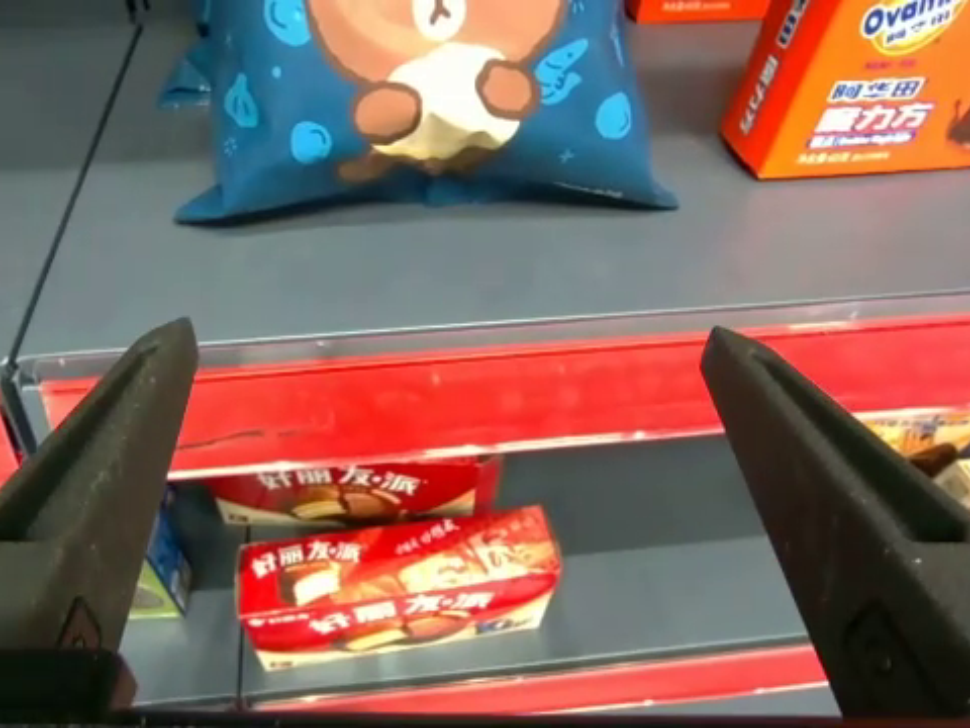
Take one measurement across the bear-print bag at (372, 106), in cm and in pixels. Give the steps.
Physical span: about 15.5 cm
Endpoints: (212, 111), (640, 98)
Span in pixels = sqrt((640 - 212)^2 + (111 - 98)^2) = 428 px
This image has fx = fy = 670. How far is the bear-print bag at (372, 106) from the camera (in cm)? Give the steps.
Distance from the camera = focal length * physical span / span in pixels = 670 * 15.5 / 428 = 24.3 cm
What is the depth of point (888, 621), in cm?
7.4
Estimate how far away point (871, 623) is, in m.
0.077
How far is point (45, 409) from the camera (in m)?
0.225
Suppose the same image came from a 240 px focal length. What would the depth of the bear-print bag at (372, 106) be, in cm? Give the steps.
Distance from the camera = focal length * physical span / span in pixels = 240 * 15.5 / 428 = 8.7 cm
